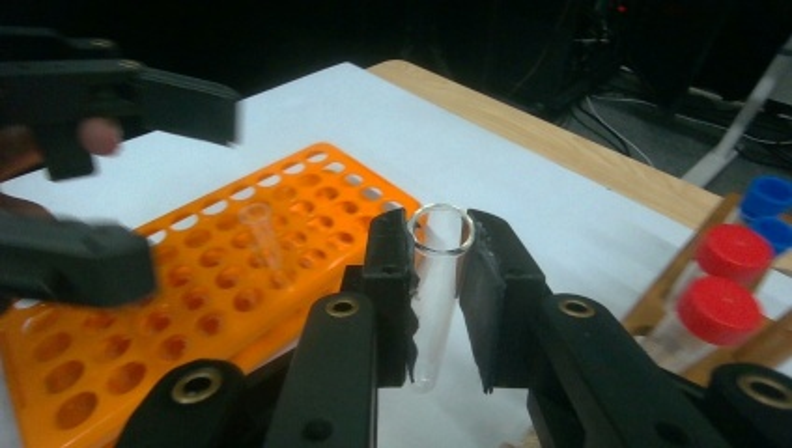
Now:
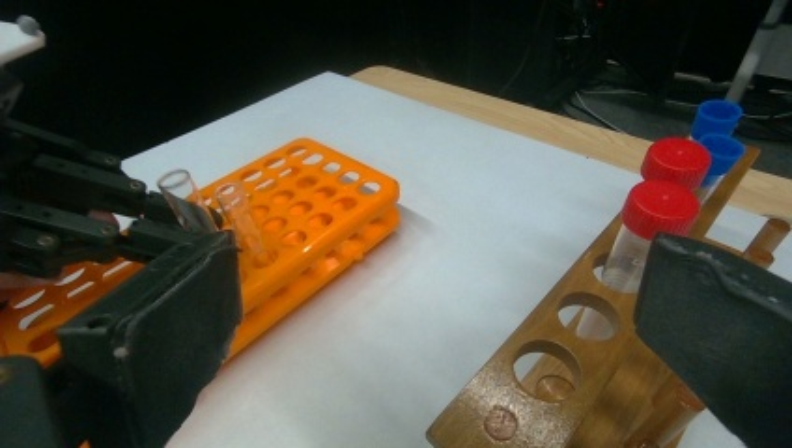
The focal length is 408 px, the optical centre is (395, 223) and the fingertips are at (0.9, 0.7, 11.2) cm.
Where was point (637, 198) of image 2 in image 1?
[696, 295]
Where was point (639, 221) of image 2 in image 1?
[696, 318]
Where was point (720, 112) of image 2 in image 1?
[778, 192]
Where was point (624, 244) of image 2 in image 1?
[670, 327]
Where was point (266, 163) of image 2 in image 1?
[283, 166]
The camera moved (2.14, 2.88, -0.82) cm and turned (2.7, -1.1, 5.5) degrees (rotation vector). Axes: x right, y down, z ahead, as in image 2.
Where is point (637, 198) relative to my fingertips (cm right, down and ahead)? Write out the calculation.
Same point in image 1: (696, 295)
Lens distortion: small
With the camera's turn undone = (696, 295) rotated by (-2.7, 1.1, -5.5) degrees = (717, 286)
Parallax in y = 286 - 198 = 88 px
Pixels from centre = 286 - 223 = 63 px
Depth = (focal length × move down - pixels from centre × move ahead) / parallax = (408 × 2.88 - 63 × (-0.82)) / 88 = (1175.04 - (-51.66)) / 88 = 1226.7 / 88 = 13.9 cm
Right of the camera = (x - centre x) × depth / focal length = (637 - 395) × 13.9 / 408 = 8.2 cm
Down from the camera = (y - centre y) × depth / focal length = (198 - 223) × 13.9 / 408 = -0.9 cm
From the fingertips = (right, down, depth) - fingertips = (8.2, -0.9, 13.9) - (0.9, 0.7, 11.2) = (7.3, -1.6, 2.7) cm
Would closing now pinch that exact spot? no
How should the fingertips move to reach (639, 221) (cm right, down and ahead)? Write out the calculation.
Same point in image 1: (696, 318)
Lens distortion: small
With the camera's turn undone = (696, 318) rotated by (-2.7, 1.1, -5.5) degrees = (720, 309)
Parallax in y = 309 - 221 = 88 px
Pixels from centre = 309 - 223 = 86 px
Depth = (focal length × move down - pixels from centre × move ahead) / parallax = (408 × 2.88 - 86 × (-0.82)) / 88 = (1175.04 - (-70.52)) / 88 = 1245.56 / 88 = 14.2 cm
Right of the camera = (x - centre x) × depth / focal length = (639 - 395) × 14.2 / 408 = 8.5 cm
Down from the camera = (y - centre y) × depth / focal length = (221 - 223) × 14.2 / 408 = -0.1 cm
From the fingertips = (right, down, depth) - fingertips = (8.5, -0.1, 14.2) - (0.9, 0.7, 11.2) = (7.6, -0.8, 3.0) cm
Would closing now pinch that exact spot? no
